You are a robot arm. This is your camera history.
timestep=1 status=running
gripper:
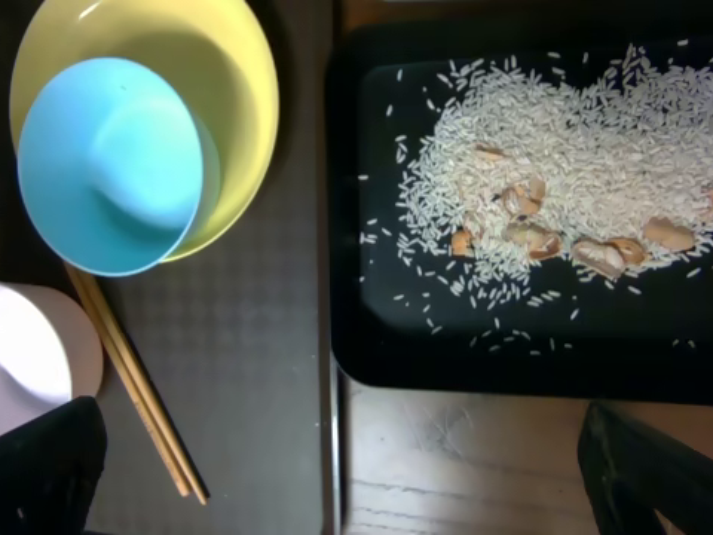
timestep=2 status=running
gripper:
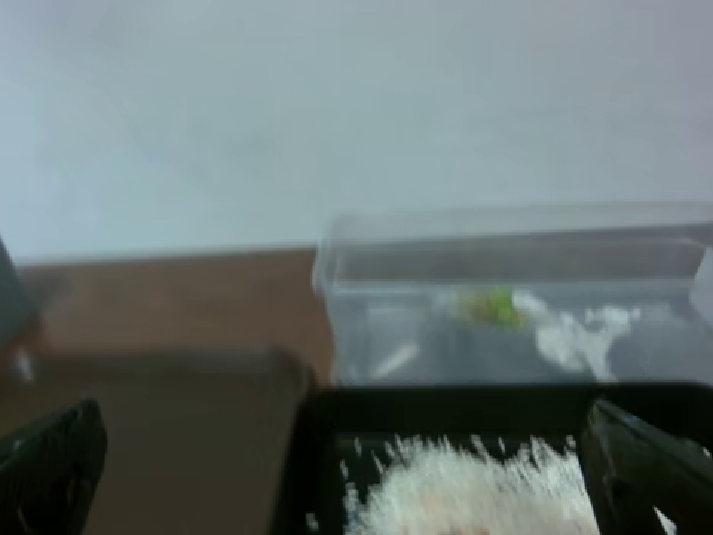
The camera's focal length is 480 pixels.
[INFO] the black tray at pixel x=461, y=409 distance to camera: 12.6 in
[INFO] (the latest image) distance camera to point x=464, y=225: 16.4 in
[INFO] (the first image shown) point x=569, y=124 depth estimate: 10.2 in
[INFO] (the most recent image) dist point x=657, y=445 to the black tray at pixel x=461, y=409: 10.0 in
